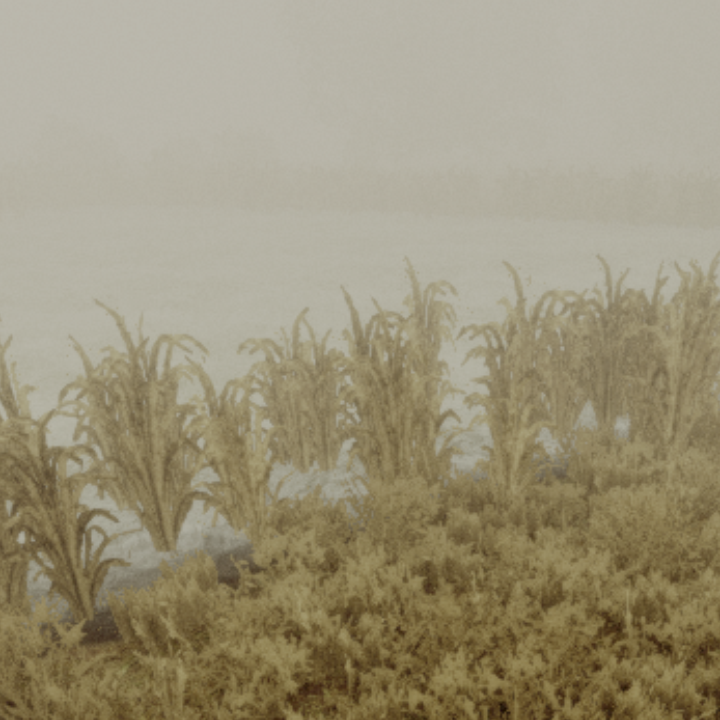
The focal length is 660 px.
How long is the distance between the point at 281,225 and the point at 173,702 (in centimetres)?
2506

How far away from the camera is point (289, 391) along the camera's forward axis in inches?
263

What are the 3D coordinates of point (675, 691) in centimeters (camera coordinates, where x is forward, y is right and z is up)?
(335, 181, -191)

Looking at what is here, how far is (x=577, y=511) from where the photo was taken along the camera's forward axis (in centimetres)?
549

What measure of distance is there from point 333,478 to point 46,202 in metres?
32.1

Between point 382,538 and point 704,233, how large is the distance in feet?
73.6

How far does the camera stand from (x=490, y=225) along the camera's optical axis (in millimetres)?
26342

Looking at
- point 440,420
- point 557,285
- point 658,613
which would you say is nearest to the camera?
point 658,613

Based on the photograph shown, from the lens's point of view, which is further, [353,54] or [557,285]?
[353,54]

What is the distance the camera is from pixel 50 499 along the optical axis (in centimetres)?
473

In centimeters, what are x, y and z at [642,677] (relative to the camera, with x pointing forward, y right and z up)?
(348, 166, -187)

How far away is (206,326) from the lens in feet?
48.0

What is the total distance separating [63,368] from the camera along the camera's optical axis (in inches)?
482

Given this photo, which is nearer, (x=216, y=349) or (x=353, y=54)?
(x=216, y=349)

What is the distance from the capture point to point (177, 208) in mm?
33250

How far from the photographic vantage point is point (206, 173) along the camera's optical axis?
1297 inches

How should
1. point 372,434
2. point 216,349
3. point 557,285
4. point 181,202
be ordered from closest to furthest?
point 372,434
point 216,349
point 557,285
point 181,202

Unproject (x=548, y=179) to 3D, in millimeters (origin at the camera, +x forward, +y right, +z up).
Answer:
(27574, 7861, 7149)

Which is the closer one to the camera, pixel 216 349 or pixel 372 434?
pixel 372 434

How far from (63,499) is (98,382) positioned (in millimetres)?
1024

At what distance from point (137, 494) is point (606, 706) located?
3.79 m

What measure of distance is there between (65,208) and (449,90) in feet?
78.8
